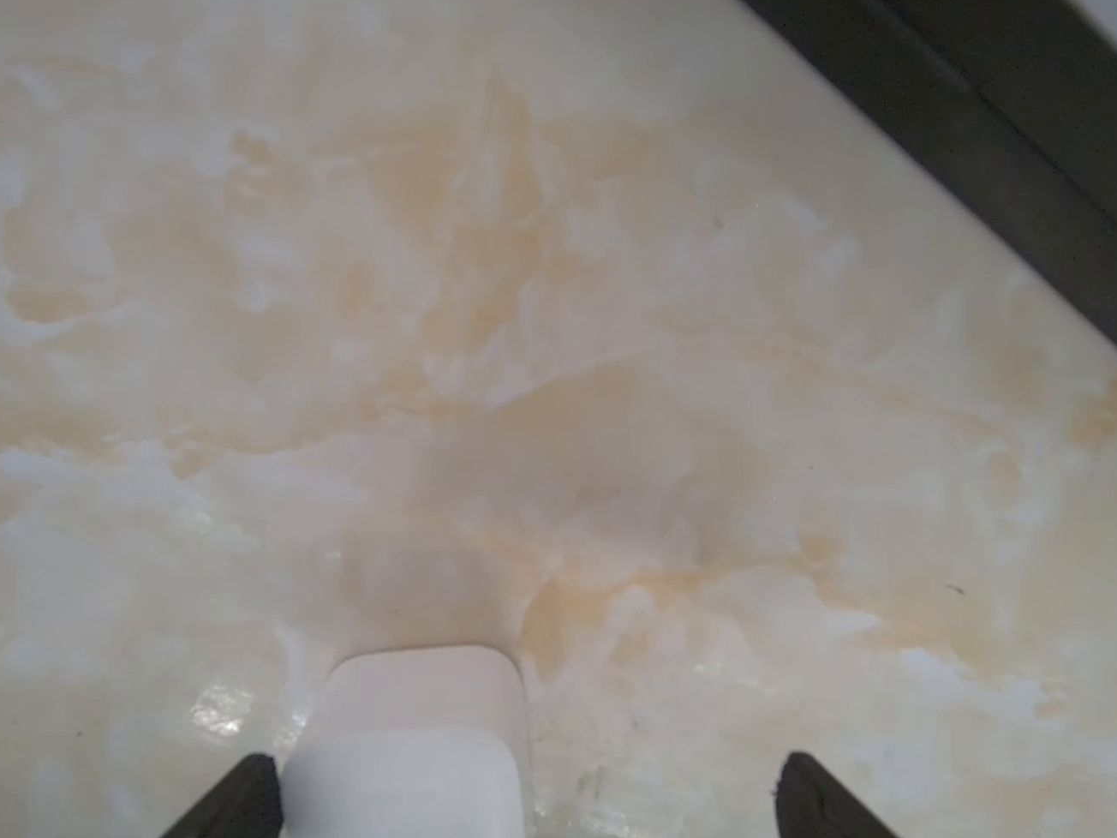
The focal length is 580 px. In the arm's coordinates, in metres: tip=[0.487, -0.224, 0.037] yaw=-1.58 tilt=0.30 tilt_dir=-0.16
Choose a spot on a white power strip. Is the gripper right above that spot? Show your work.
White power strip: pixel (404, 778)
Going straight down, the gripper lands at: (531, 789)
Gap right in the picture: about -0.020 m
Gap up in the picture: about 0.005 m
Picture right, in the arm's axes = (cos(yaw), sin(yaw)) = (cos(-1.58), sin(-1.58)) = (-0.009, -1.000)
Picture up, in the arm's axes = (-sin(yaw), cos(yaw)) = (1.000, -0.009)
Move = gap right * picture right + gap up * picture up = -0.020 * (-0.009, -1.000) + 0.005 * (1.000, -0.009) = (0.005, 0.020) m
New position = tip + move = (0.487, -0.224) + (0.005, 0.020) = (0.492, -0.204) m
Distance to move = sqrt(0.005^2 + 0.020^2) = 0.021 m
Lined up (within 0.02 m)? 0.021 >= 0.02, so no
